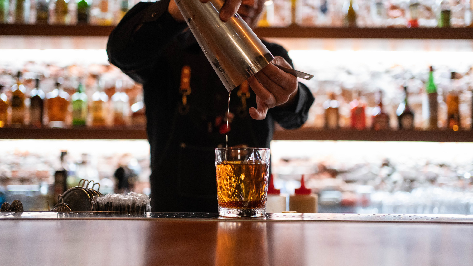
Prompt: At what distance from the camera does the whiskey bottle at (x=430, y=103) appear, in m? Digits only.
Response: 2.31

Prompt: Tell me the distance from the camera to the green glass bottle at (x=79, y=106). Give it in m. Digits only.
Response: 2.33

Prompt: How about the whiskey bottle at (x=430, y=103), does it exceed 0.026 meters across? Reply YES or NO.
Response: YES.

